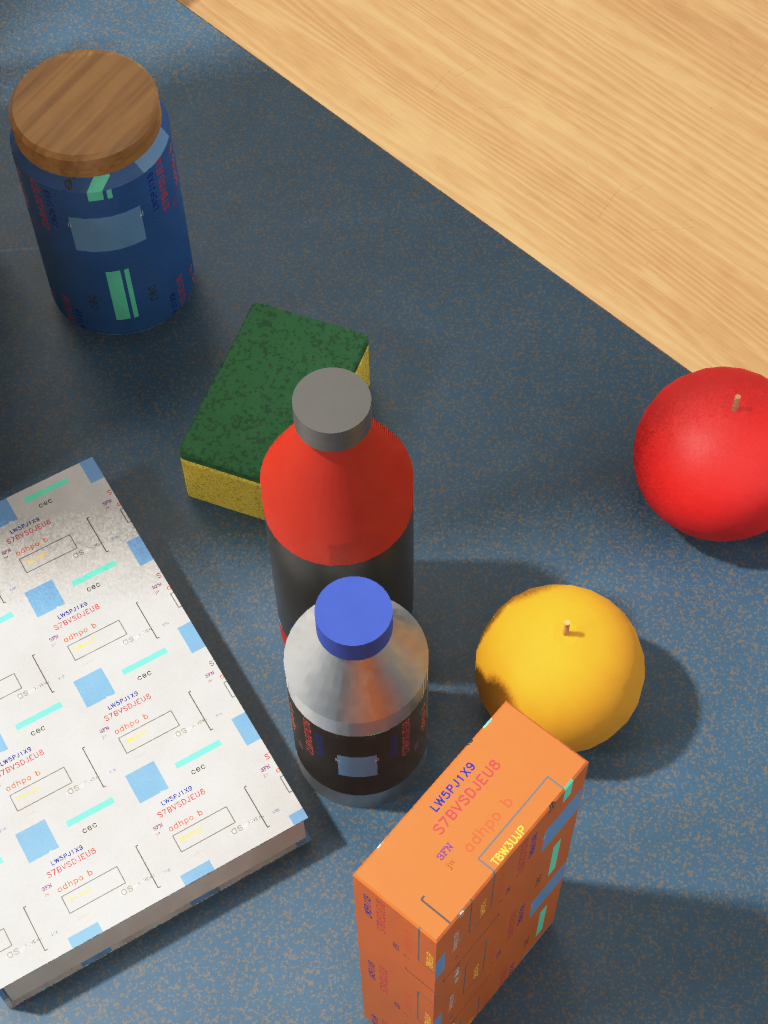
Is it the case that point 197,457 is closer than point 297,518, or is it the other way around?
point 297,518

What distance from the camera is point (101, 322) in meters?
0.896

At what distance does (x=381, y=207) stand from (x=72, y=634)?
0.302m

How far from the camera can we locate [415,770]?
0.775 meters

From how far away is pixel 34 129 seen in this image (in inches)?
31.61

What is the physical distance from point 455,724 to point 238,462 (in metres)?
0.157

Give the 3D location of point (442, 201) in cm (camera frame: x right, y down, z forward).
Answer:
(3.1, -16.7, 95.3)

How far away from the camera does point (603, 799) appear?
2.559 feet

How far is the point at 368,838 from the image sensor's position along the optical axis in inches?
30.41

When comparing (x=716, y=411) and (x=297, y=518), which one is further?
(x=716, y=411)

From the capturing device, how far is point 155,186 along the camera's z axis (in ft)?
2.720

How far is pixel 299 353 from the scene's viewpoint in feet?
2.801

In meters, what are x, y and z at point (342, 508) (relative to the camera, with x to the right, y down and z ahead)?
(-0.016, -0.001, 0.693)

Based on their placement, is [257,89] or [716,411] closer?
[716,411]

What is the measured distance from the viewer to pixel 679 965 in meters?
0.742

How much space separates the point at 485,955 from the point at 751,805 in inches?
6.83

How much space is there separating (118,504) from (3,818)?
0.158 meters
